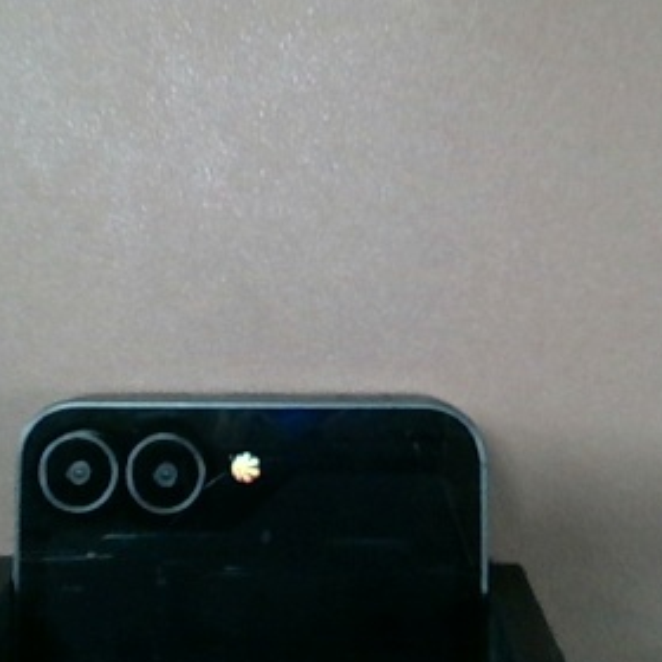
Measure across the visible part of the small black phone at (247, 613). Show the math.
Actual size ≈ 7.1 cm
Opposite edges: (20, 613), (483, 613)
Size in the image = 483 − 20 = 463 px
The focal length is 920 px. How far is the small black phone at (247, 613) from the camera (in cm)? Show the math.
Depth = focal length × actual size / size in the image = 920 × 7.1 / 463 = 14.1 cm
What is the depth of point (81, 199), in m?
0.162
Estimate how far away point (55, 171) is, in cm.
16.3
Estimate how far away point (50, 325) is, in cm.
16.1
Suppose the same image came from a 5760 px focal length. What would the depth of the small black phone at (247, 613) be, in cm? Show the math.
Depth = focal length × actual size / size in the image = 5760 × 7.1 / 463 = 88.3 cm
